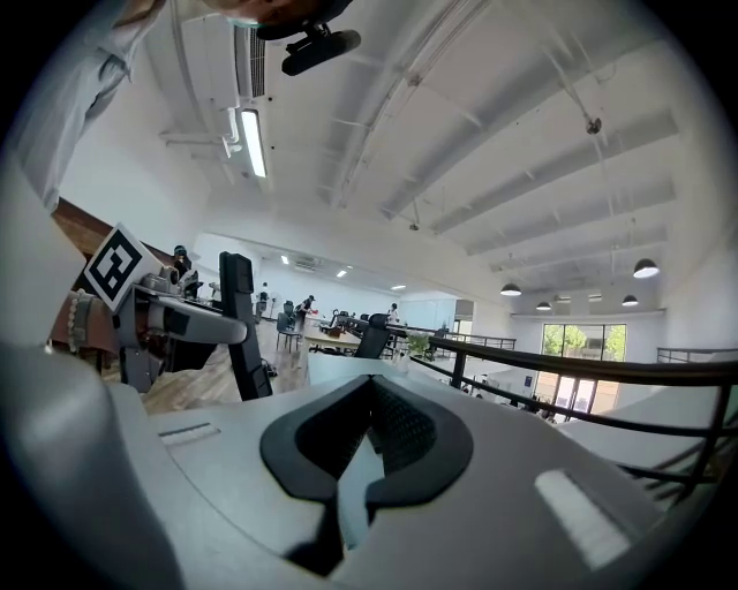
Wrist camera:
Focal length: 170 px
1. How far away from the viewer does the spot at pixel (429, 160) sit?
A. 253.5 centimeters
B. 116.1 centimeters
A.
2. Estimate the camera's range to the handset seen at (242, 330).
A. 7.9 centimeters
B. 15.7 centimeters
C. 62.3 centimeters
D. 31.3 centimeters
B.
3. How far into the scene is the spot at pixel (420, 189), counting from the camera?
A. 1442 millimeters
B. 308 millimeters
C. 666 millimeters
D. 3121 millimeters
D.
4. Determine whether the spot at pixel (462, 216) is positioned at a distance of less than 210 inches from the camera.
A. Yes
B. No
A.
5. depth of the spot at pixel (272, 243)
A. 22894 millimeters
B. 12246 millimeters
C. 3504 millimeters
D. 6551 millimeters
C.
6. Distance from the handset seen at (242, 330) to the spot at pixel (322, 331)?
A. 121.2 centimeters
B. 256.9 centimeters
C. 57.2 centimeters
B.
